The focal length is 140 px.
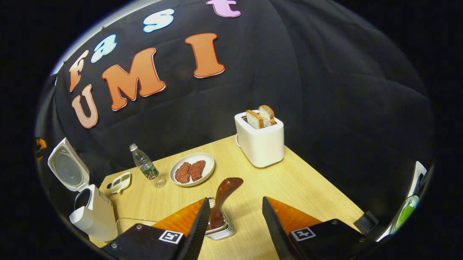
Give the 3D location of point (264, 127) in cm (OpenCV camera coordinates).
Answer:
(11.1, -1.3, 44.6)

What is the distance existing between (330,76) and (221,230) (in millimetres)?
838

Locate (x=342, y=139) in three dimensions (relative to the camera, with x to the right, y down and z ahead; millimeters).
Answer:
(589, 41, 538)

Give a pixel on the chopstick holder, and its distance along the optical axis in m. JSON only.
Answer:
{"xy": [220, 230], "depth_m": 0.202}

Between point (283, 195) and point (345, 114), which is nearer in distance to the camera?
point (283, 195)

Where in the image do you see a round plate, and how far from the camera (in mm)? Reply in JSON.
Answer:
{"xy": [192, 169], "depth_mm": 514}

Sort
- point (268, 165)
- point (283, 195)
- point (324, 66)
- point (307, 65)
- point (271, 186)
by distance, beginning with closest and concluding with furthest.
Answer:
point (283, 195)
point (271, 186)
point (268, 165)
point (324, 66)
point (307, 65)

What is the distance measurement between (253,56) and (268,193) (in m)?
0.80

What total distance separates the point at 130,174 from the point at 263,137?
0.74 meters

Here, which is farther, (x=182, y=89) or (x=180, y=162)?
(x=182, y=89)

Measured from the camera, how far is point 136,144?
69.5cm

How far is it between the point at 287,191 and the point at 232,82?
0.67 meters

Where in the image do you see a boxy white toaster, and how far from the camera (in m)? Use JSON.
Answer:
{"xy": [260, 141], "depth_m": 0.394}

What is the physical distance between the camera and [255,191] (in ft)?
1.18

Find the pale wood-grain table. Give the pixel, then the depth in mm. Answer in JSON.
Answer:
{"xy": [299, 184], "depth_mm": 336}

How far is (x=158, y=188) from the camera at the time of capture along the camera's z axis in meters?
0.45

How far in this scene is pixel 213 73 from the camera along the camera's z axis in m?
0.69

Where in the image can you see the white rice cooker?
(92, 213)

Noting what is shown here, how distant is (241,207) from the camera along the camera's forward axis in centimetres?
31.2

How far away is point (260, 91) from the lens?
79.8 centimetres

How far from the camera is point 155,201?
0.38 metres

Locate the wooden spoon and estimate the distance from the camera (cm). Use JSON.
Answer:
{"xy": [226, 187], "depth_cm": 18.4}

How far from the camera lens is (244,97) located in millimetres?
791
